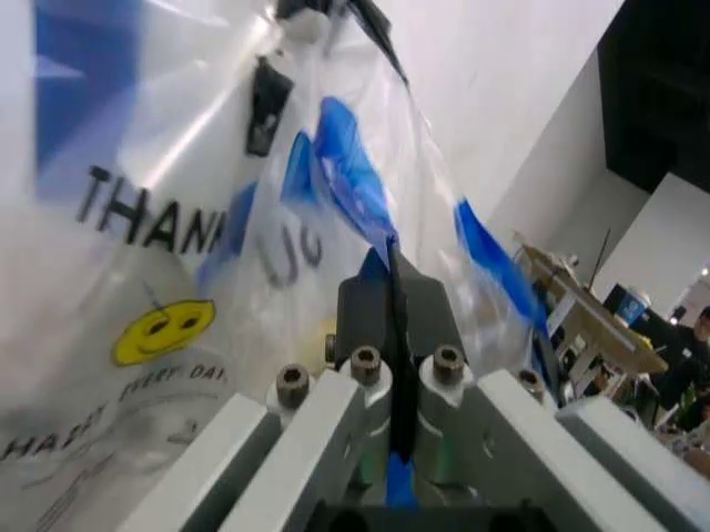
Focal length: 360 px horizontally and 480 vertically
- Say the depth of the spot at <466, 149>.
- 0.53 metres
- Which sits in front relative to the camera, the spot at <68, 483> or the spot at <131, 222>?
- The spot at <131, 222>
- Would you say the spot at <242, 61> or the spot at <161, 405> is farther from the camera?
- The spot at <161, 405>
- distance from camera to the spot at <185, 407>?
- 0.40 metres
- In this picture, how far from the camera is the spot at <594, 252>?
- 4.96 metres
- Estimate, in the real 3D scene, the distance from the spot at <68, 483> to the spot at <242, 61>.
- 0.28 metres
